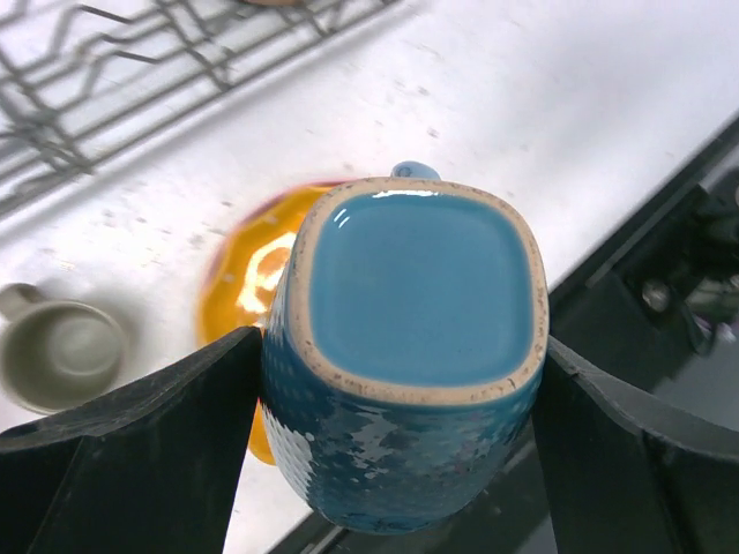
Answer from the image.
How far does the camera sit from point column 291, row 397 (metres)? 0.100
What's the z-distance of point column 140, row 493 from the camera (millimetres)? 85
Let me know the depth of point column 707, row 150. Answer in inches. 19.6
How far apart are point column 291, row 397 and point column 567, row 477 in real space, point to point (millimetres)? 61
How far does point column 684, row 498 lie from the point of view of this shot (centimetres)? 5.8
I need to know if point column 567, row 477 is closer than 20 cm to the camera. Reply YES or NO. YES
